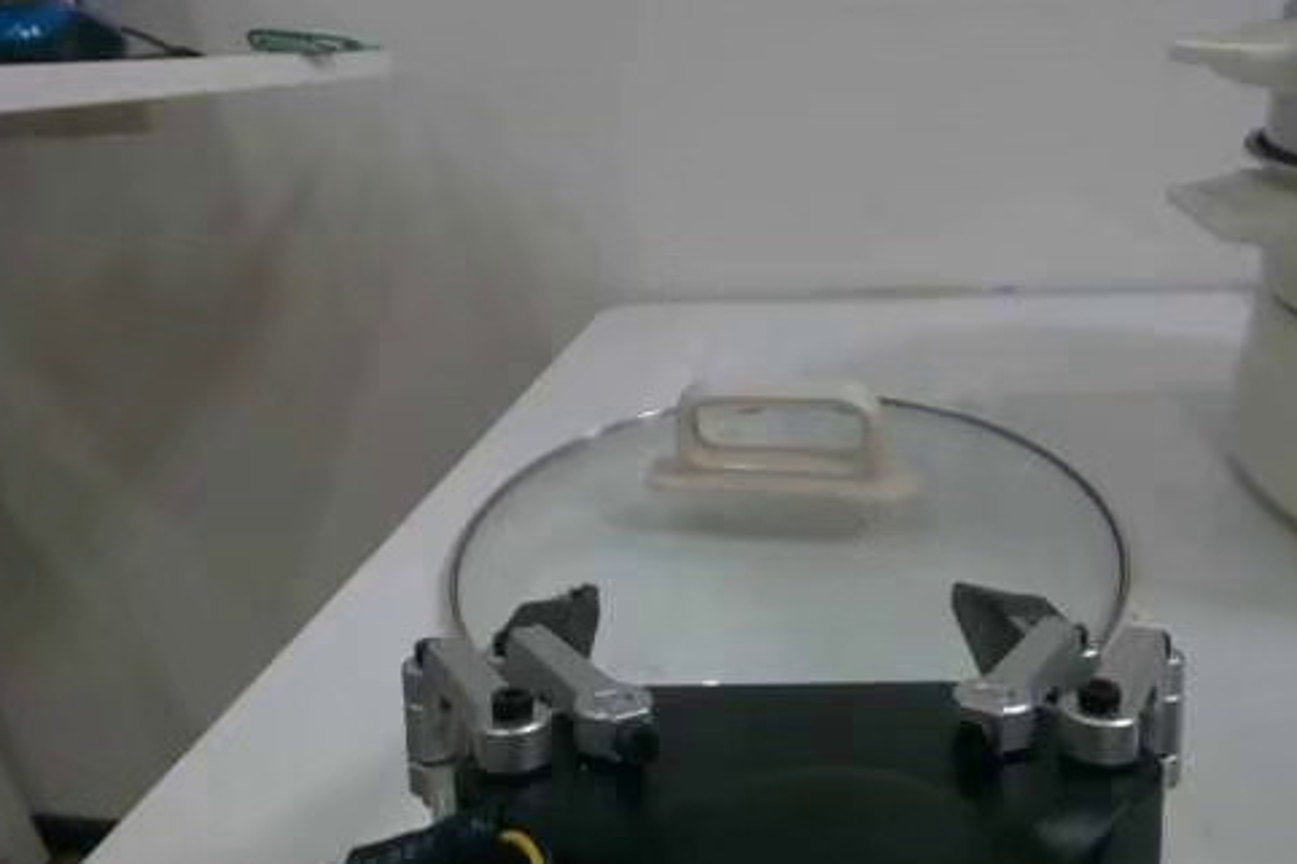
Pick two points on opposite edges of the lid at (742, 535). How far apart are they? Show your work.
Physical size ≈ 28.9 cm
Edge pixels: (461, 535), (1118, 535)
Size in the image = 1118 - 461 = 657 px
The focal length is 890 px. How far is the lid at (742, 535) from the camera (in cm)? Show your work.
Depth = focal length * physical size / size in the image = 890 * 28.9 / 657 = 39.1 cm
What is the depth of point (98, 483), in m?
0.897
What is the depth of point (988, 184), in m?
0.672
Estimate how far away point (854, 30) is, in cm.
64.4
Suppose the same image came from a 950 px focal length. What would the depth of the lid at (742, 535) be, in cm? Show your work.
Depth = focal length * physical size / size in the image = 950 * 28.9 / 657 = 41.8 cm
